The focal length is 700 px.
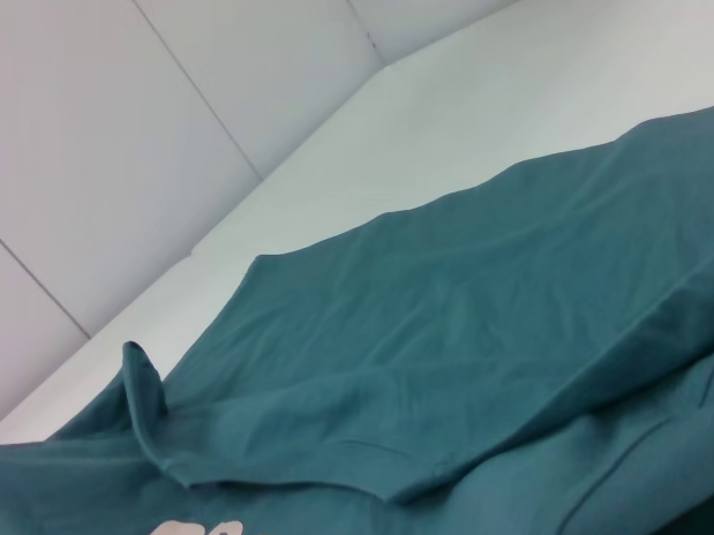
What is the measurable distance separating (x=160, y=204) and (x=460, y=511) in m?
0.87

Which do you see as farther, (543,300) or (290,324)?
(290,324)

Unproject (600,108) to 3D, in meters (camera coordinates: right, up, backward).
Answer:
(0.205, 0.134, -0.590)

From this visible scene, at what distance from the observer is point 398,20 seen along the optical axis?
1.30 metres

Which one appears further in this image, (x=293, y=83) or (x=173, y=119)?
(x=293, y=83)

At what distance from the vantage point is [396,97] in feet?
3.60

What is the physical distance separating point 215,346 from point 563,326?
1.145ft

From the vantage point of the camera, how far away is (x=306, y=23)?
1281 millimetres

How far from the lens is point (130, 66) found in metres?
1.06

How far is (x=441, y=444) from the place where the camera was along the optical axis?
0.34 metres

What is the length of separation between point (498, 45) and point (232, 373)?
0.66m

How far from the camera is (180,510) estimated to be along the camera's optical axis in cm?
41.9

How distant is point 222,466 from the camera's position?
1.388 feet

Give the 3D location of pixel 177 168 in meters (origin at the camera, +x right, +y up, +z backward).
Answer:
(-0.280, 0.153, -1.095)

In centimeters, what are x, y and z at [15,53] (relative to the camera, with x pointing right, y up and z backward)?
(-45.5, 28.6, -94.9)

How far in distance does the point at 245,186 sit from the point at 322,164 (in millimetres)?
212

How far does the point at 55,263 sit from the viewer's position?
0.96 meters

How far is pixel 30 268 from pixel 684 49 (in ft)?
2.66

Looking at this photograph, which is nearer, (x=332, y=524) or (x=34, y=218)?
(x=332, y=524)

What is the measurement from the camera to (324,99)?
130.1 cm

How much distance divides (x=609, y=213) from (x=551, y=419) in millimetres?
173

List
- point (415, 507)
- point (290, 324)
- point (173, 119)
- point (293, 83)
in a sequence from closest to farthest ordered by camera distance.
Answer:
1. point (415, 507)
2. point (290, 324)
3. point (173, 119)
4. point (293, 83)

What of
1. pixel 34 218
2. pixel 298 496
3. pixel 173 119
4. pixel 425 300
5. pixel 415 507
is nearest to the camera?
pixel 415 507
